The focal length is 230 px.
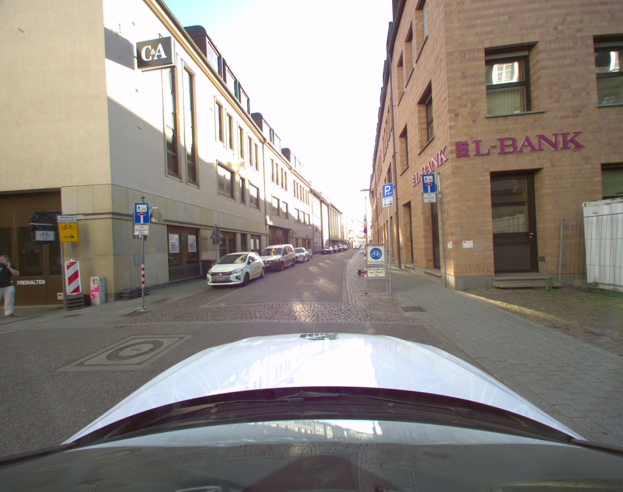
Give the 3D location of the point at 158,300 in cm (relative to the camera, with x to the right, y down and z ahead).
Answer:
(-532, 188, 788)

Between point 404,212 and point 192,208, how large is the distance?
1132 cm

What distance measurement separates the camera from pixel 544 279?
6.93 m

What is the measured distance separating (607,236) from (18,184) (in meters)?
18.1

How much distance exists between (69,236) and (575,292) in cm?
1503

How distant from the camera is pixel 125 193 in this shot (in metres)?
8.46

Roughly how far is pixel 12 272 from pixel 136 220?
10.9 feet

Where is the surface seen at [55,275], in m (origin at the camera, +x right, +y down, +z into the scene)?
(-9.65, 1.14, 8.64)

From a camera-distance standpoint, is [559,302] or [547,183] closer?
[559,302]

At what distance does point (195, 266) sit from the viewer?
1247 cm

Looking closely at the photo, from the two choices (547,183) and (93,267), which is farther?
(93,267)

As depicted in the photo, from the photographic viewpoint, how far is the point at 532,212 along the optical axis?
7354 mm

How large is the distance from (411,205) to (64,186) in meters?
13.4

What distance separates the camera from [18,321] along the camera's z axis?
6.20 metres

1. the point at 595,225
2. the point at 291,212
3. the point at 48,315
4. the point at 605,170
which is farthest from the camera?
the point at 291,212

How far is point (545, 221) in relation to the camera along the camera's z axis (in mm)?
6984

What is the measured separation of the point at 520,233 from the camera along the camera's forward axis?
7.39 meters

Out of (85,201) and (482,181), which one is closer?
(482,181)

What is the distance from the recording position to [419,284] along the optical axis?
857 cm

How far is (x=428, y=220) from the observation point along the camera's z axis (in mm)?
9837

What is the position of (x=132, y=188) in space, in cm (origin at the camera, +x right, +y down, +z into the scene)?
(-692, -209, 881)

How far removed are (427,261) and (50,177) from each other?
47.2 feet

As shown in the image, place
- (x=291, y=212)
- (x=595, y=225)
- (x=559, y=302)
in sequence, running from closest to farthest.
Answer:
1. (x=559, y=302)
2. (x=595, y=225)
3. (x=291, y=212)
